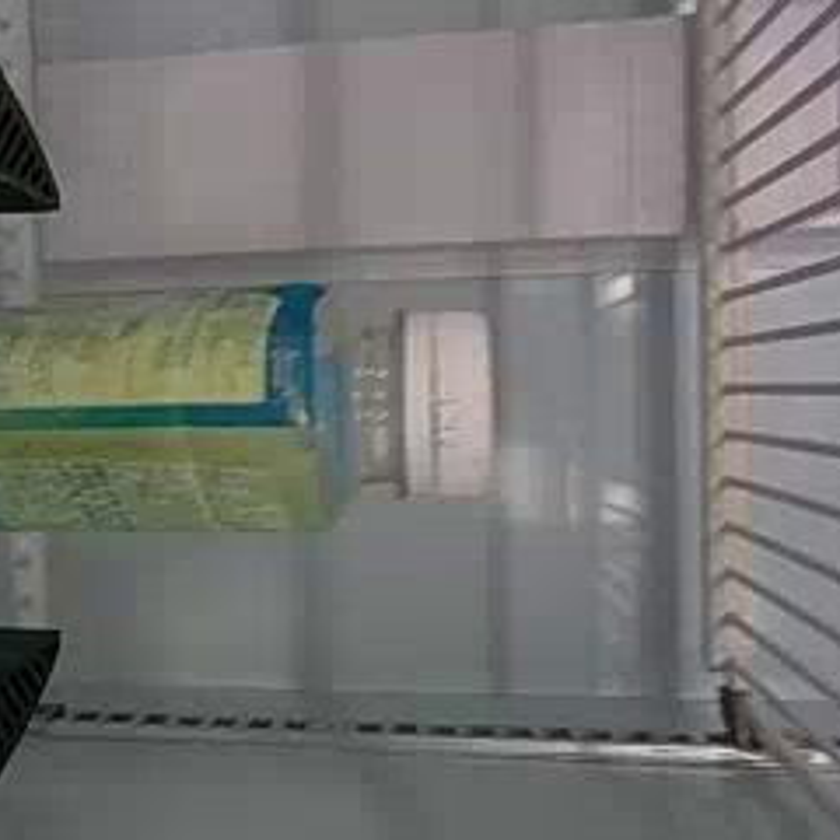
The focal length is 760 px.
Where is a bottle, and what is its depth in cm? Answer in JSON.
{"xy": [173, 411], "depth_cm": 14.8}
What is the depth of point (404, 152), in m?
0.305
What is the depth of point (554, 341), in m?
0.319
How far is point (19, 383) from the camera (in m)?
0.153
